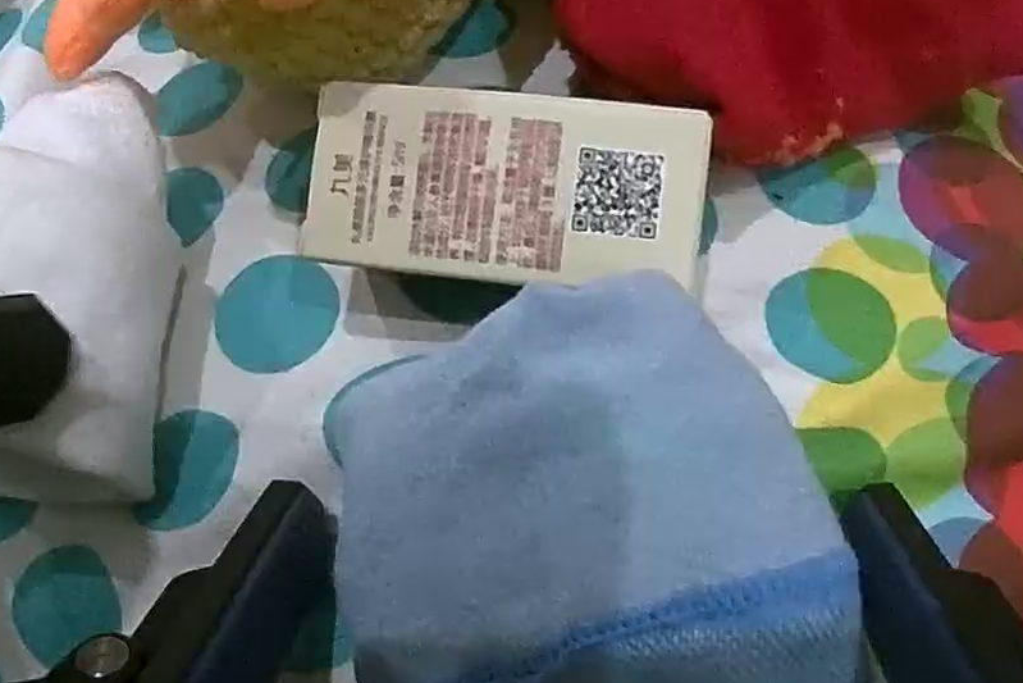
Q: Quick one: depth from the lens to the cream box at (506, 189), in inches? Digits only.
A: 4.8
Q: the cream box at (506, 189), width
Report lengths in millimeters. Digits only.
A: 30
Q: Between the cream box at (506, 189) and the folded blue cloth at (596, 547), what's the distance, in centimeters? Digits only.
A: 5.7
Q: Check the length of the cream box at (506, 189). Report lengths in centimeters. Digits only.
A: 6.3
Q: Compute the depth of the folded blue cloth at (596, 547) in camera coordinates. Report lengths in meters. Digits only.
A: 0.089
